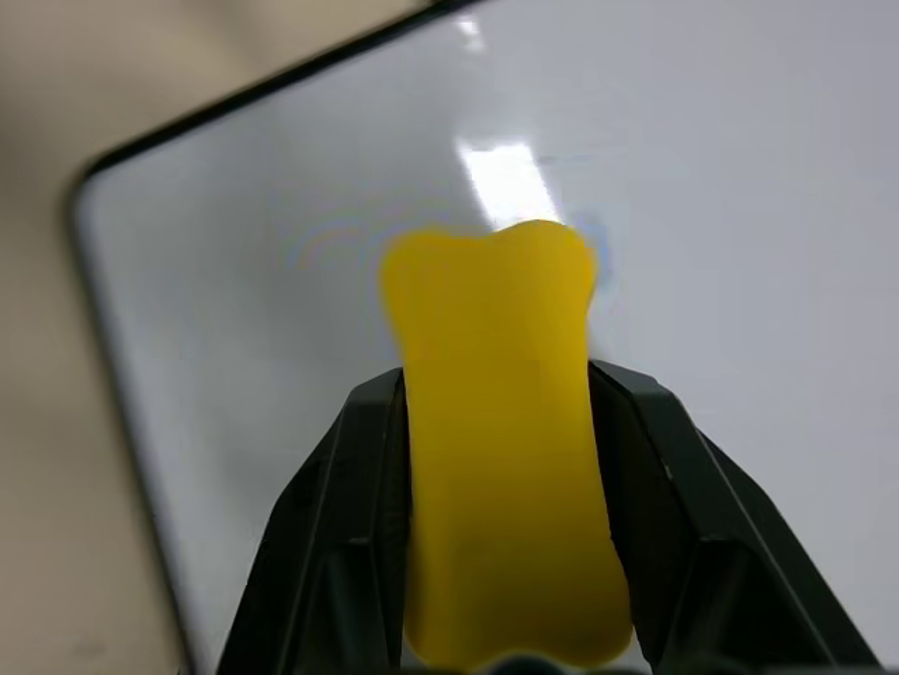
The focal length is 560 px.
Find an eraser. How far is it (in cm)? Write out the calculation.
Position in the image: (507, 450)
Endpoints: (410, 458), (594, 440)
Span in the image = sqrt((594 - 410)^2 + (458 - 440)^2) = 185 px
Real span: about 2.6 cm
Depth = focal length * real span / span in the image = 560 * 2.6 / 185 = 7.9 cm
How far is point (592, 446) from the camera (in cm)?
7.9
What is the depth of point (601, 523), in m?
0.074
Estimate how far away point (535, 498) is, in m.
0.077
